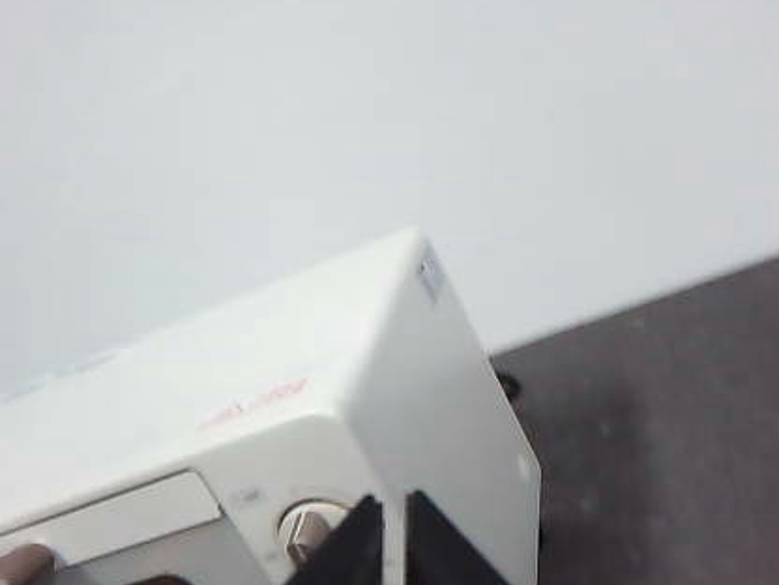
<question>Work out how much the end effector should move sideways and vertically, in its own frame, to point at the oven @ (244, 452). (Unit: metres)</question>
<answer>Left: 0.053 metres and down: 0.084 metres</answer>
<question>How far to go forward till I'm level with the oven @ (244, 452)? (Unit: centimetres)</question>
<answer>16.2 centimetres</answer>
